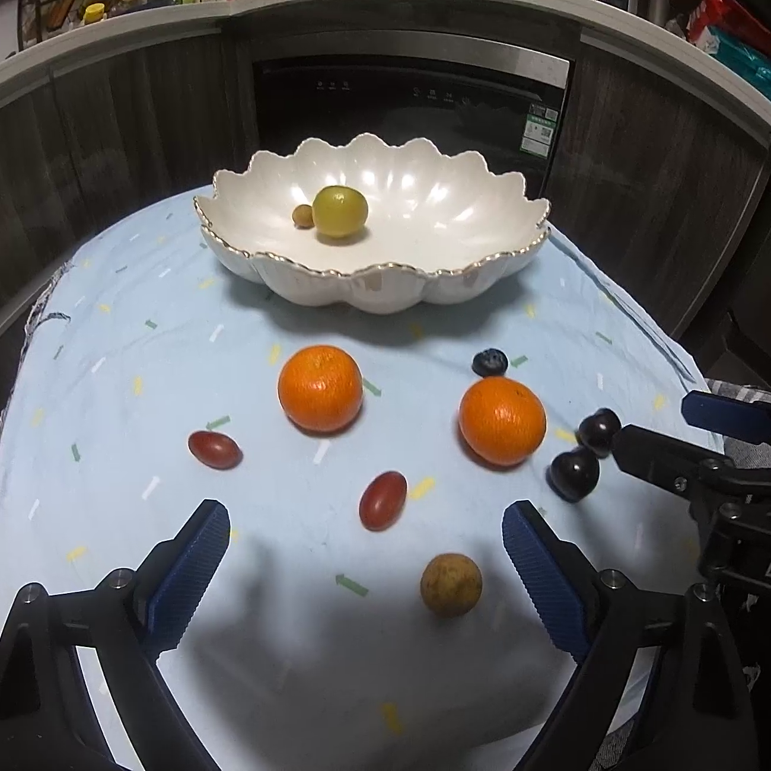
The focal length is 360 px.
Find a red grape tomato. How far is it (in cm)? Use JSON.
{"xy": [383, 499], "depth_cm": 15.6}
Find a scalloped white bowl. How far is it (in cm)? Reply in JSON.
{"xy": [312, 285], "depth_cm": 19.0}
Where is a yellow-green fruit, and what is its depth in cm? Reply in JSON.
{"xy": [341, 212], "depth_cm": 26.1}
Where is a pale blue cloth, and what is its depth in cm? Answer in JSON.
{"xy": [133, 368], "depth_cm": 21.5}
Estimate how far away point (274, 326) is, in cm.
23.6
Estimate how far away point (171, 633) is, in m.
0.064
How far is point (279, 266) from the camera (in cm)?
17.6
